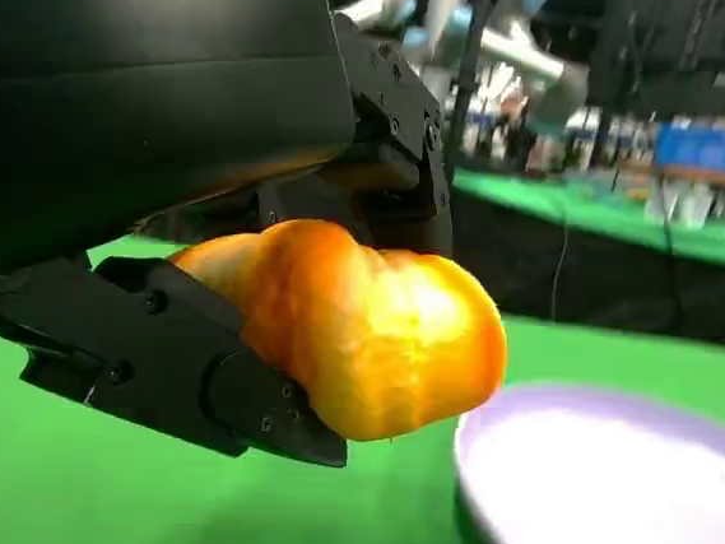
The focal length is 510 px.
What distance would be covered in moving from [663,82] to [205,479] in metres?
2.518

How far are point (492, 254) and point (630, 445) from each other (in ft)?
2.130

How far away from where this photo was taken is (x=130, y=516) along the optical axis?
194mm

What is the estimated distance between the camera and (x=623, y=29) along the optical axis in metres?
2.218

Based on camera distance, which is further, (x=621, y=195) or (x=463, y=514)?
(x=621, y=195)

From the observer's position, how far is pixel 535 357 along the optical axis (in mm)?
421

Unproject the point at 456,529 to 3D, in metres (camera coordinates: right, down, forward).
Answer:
(0.040, 0.111, 0.211)

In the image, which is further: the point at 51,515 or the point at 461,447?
the point at 461,447

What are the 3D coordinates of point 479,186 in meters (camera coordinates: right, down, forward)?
(0.216, -0.158, 0.930)

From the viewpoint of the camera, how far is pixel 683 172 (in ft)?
3.158

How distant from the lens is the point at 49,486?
0.666 ft

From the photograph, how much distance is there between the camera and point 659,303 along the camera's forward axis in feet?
2.953

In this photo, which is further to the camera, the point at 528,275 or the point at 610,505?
the point at 528,275

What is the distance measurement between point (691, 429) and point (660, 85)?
7.666 feet

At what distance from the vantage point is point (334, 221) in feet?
3.012

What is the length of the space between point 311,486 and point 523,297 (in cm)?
77.1

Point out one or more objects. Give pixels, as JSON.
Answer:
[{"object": "bread", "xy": [372, 322]}]

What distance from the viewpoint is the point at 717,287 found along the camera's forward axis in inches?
34.57
